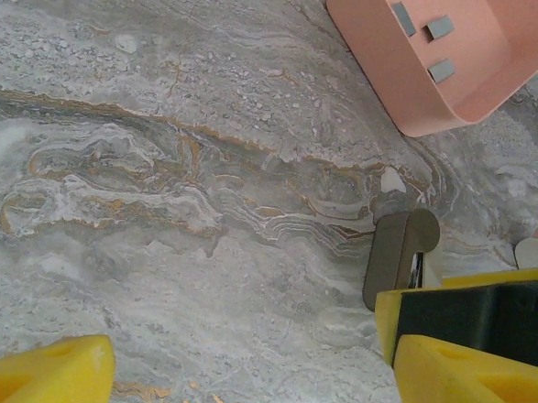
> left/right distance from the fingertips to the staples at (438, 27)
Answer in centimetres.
right: 13.9
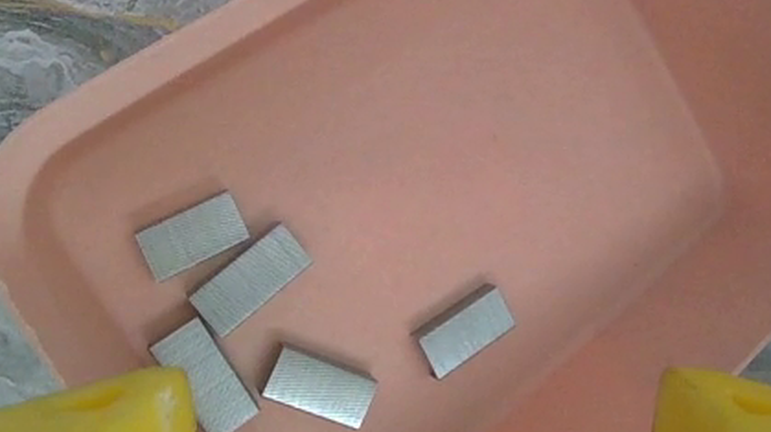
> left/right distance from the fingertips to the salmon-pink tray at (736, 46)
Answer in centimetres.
right: 8.7
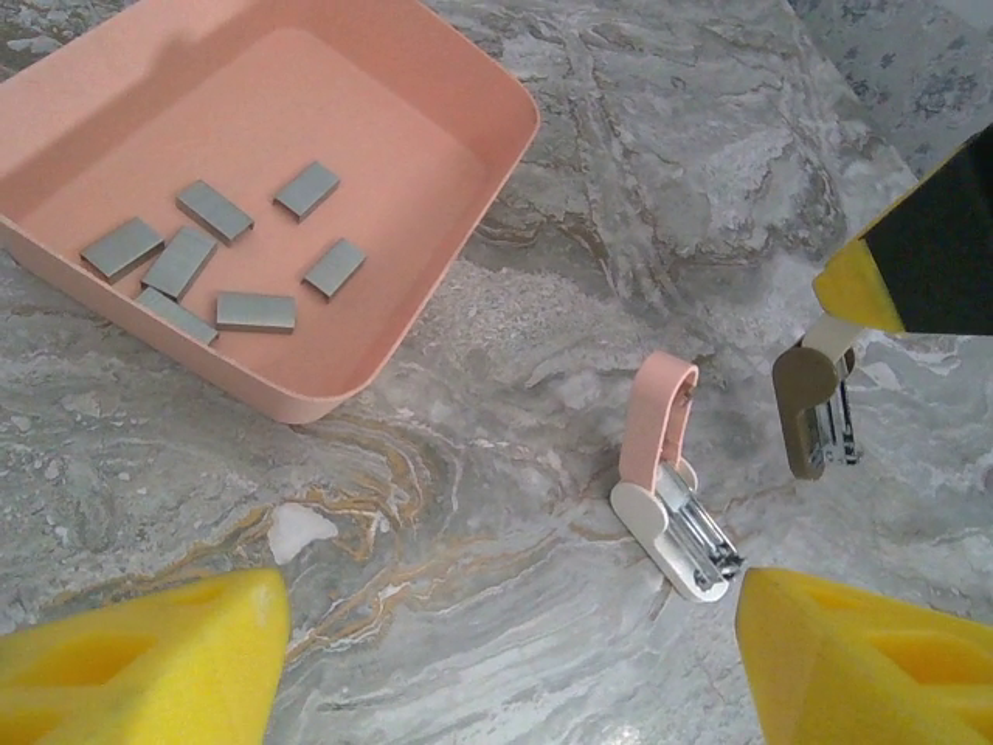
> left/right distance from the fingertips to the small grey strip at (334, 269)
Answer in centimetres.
left: 6.9
